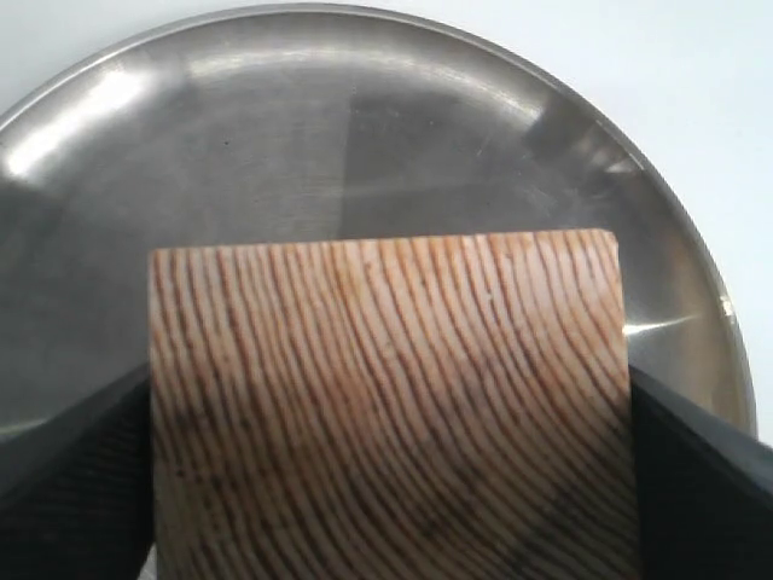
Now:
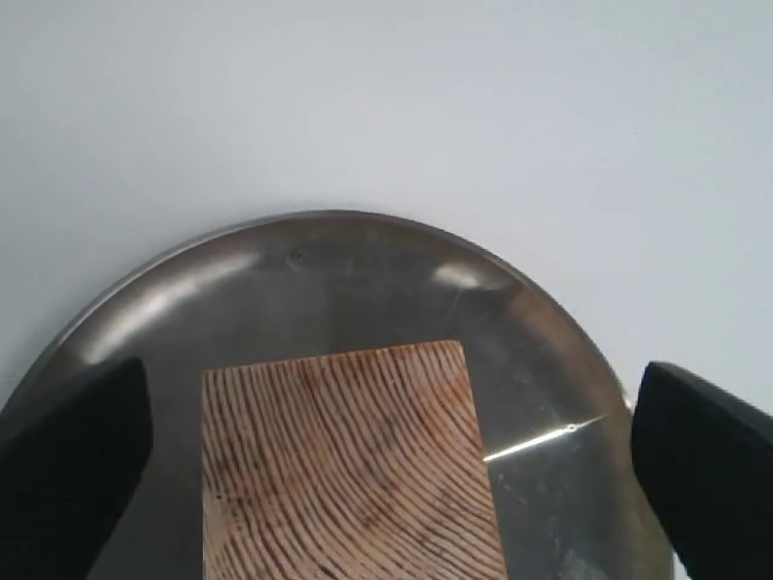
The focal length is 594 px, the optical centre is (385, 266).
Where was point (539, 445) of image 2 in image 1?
hidden
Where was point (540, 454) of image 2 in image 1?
hidden
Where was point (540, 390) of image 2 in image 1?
hidden
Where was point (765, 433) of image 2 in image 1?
on the gripper
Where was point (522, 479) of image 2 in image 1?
hidden
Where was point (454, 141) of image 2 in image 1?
out of view
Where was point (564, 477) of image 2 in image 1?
hidden
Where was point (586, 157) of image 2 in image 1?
out of view
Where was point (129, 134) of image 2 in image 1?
out of view
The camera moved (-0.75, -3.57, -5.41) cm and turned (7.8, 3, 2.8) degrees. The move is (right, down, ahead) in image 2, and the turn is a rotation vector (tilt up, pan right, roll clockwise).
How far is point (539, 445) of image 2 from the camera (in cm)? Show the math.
Same point in image 1: hidden, so can't triangulate
Depth by eye ≈ 24.9 cm
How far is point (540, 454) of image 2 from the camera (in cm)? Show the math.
Same point in image 1: hidden, so can't triangulate
Depth by eye ≈ 24.7 cm
